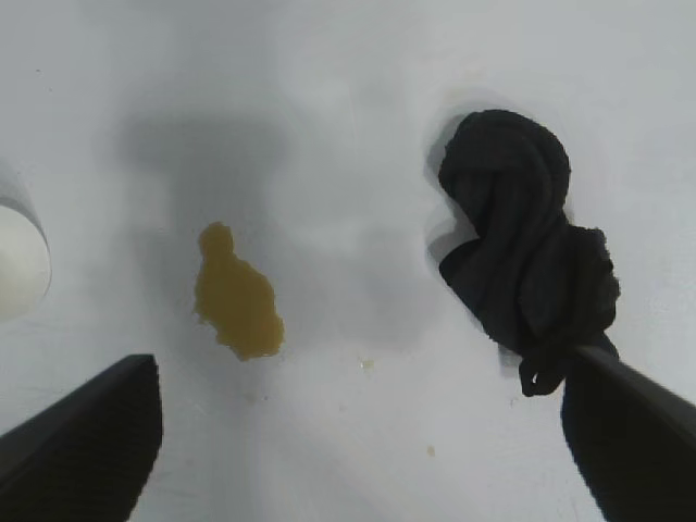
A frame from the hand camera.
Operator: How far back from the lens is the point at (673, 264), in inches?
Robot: 9.7
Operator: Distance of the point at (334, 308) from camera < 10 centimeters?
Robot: nope
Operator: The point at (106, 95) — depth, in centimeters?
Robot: 32.2
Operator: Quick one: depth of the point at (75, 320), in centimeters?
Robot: 32.1
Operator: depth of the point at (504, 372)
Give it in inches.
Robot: 10.4
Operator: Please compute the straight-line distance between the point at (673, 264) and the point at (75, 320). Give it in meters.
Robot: 0.310
